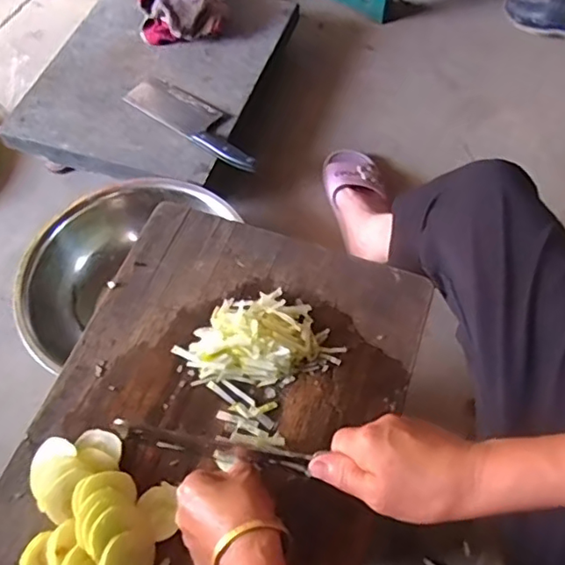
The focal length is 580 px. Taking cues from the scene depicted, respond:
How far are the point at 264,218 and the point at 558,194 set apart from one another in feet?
1.767

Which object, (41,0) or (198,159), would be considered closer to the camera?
(198,159)

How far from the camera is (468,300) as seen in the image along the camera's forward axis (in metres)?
0.538

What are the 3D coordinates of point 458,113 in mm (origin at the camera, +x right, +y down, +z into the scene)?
(357, -343, 1179)

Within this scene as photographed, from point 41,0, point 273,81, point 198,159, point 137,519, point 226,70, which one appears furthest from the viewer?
point 41,0

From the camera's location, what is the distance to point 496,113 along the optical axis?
3.840 ft

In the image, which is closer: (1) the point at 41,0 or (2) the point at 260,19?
(2) the point at 260,19

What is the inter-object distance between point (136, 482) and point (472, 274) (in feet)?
1.143

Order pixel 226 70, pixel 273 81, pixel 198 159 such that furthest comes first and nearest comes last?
pixel 273 81 → pixel 226 70 → pixel 198 159

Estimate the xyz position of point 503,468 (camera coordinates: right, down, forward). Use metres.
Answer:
(0.134, 0.113, 0.353)

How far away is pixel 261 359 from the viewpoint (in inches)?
21.36

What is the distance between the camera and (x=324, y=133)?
1169mm

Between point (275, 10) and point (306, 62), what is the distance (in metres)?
0.126

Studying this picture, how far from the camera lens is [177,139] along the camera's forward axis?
3.376 ft

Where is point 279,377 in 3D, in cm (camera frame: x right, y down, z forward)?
(-0.3, 9.0, 54.7)

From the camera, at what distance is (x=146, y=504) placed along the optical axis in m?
0.485

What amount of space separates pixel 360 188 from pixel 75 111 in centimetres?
55.1

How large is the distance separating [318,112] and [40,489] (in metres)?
0.923

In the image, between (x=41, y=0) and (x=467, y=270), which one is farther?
(x=41, y=0)

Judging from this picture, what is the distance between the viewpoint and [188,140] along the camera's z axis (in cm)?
101.8

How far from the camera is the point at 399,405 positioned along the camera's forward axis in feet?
1.761

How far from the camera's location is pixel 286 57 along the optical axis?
1255 mm

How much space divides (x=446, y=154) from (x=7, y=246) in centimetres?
84.8
